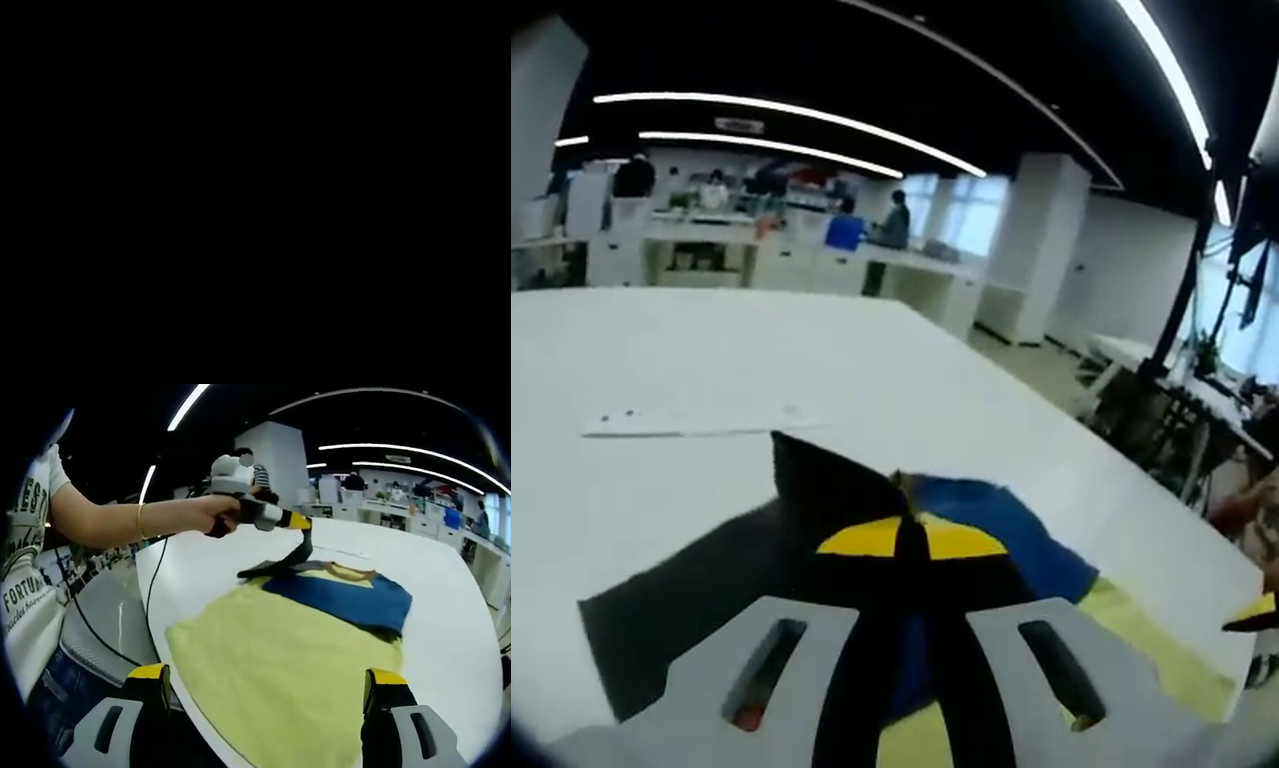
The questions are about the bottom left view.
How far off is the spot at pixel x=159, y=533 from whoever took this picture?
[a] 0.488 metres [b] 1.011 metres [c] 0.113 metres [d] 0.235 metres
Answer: d
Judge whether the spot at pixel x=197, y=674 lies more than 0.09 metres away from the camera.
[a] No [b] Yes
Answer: b
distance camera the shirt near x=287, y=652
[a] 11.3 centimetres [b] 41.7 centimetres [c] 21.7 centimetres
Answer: c
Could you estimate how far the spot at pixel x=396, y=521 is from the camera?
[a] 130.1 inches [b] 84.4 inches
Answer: a
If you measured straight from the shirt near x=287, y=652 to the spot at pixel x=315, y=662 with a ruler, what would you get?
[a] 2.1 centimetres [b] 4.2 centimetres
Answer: b
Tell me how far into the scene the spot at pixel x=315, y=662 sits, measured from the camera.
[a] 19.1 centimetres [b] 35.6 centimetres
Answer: a
